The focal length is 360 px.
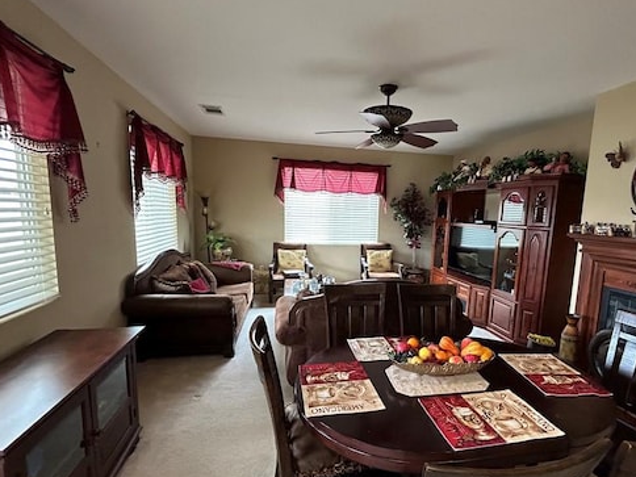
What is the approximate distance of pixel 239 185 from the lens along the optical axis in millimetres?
6208

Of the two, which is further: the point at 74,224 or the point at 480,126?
the point at 480,126

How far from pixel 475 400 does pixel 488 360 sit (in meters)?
0.22

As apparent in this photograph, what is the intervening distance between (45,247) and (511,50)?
3.27 meters

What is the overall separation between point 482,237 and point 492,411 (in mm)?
3908

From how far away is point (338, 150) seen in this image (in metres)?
6.35

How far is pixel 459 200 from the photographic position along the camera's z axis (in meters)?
5.40

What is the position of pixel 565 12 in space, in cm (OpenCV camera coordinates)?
(137, -124, 192)

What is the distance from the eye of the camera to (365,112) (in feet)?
10.0

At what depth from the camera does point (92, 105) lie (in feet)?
9.84

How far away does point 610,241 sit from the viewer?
107 inches

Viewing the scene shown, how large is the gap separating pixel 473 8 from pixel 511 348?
189 centimetres

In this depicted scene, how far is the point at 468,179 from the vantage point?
5.03 m

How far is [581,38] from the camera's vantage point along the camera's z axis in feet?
7.14

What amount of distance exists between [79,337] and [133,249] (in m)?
1.56

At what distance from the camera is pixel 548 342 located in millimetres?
3066

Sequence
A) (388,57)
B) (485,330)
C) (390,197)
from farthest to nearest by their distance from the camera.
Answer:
(390,197) > (485,330) > (388,57)

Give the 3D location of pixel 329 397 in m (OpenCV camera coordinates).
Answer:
(0.05, 0.63, 1.40)

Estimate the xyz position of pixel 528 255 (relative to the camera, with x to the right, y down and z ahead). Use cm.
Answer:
(232, 19, 372)

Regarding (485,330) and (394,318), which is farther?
(485,330)

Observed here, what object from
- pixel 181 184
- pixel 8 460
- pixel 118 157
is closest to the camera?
pixel 8 460

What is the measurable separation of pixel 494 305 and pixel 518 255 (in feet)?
2.39
